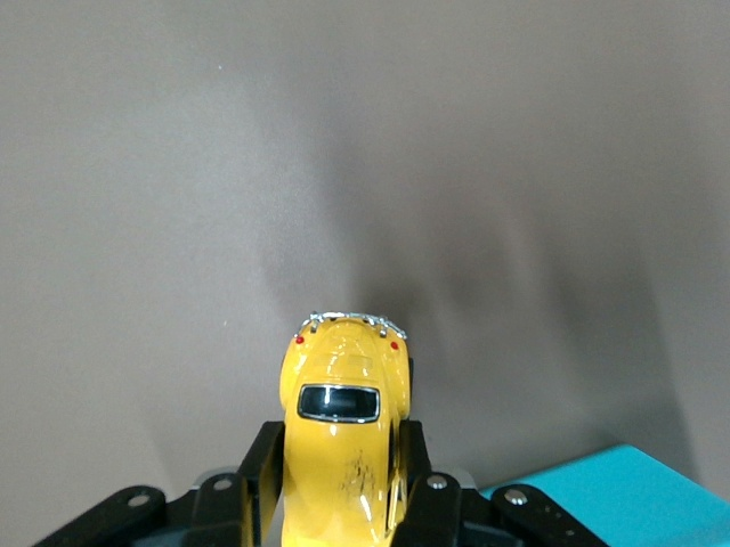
How far does pixel 338,334 lie from the point of view of this shot? Roughly is fine. Don't use digits.

One hundred fifty-three millimetres.

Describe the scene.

A black gripper holds a yellow toy car between its fingers, with the car's rear window and chrome bumper visible. The background is a plain grey surface with soft shadows on the right. Part of a flat bright turquoise object shows in the lower right corner.

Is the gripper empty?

No, it's holding something.

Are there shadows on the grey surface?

Yes, mostly on the right.

